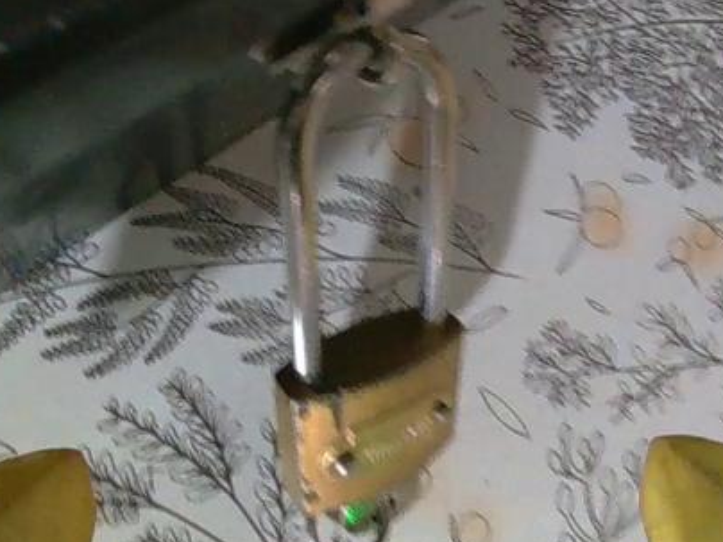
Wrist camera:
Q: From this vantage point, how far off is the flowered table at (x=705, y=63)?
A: 17.4 cm
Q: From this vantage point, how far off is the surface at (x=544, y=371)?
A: 14.6 cm
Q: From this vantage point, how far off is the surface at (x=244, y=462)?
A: 12.1 cm
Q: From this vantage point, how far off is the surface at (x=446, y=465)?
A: 13.5 cm
